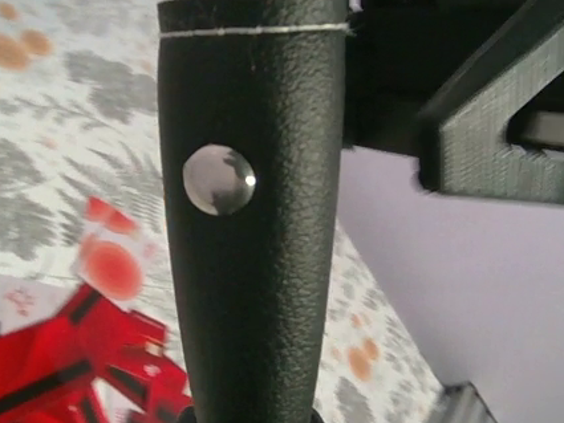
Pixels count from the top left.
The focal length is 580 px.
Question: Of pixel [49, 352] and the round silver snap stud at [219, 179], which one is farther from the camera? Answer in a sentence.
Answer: I'd go with pixel [49, 352].

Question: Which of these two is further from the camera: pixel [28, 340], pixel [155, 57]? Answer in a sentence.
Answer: Pixel [155, 57] is further away.

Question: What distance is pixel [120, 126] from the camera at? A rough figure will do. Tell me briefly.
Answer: 56 centimeters.

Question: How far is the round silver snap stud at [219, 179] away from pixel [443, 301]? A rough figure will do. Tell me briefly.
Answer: Close to 82 centimeters.

